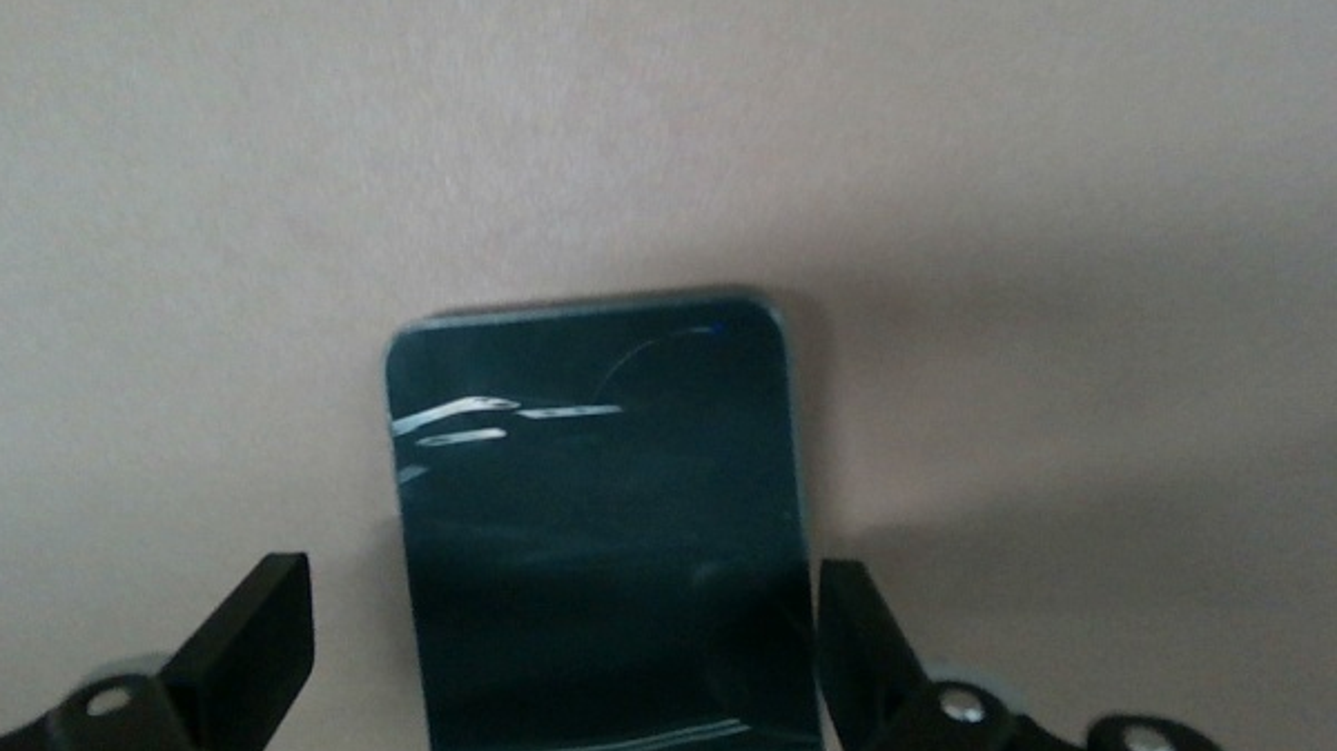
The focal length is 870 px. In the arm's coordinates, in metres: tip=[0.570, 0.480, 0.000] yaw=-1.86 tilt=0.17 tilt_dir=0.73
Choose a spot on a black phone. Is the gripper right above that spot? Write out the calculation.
Black phone: at (600, 529)
Going straight down, the gripper lands at: (572, 580)
Gap right in the image ≈ 0.006 m
Gap up in the image ≈ 0.011 m
Image right, in the arm's axes = (cos(yaw), sin(yaw)) = (cos(-1.86), sin(-1.86)) = (-0.285, -0.958)
Image up, in the arm's axes = (-sin(yaw), cos(yaw)) = (0.958, -0.285)
Move = gap right · image right + gap up · image up = 0.006 · (-0.285, -0.958) + 0.011 · (0.958, -0.285) = (0.009, -0.009) m
Goal = tip + move = (0.570, 0.480) + (0.009, -0.009) = (0.579, 0.471) m
Distance to move = √(0.009² + (-0.009)²) = 0.013 m
Lined up (within 0.02 m)? 0.013 < 0.02, so yes
